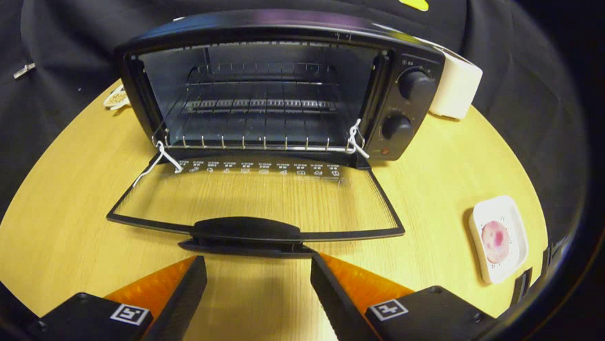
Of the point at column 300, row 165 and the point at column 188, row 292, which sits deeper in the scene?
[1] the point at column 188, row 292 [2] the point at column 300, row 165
2
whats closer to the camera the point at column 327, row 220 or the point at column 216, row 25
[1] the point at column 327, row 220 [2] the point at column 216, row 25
2
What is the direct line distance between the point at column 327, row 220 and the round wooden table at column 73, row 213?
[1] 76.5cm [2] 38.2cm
2
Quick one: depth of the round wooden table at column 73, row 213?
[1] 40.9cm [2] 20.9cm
2
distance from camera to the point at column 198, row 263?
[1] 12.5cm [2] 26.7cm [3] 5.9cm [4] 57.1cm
1
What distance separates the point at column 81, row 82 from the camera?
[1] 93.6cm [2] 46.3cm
2
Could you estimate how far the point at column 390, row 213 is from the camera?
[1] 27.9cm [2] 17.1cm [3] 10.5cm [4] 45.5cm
1
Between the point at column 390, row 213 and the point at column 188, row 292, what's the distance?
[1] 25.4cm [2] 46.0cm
1
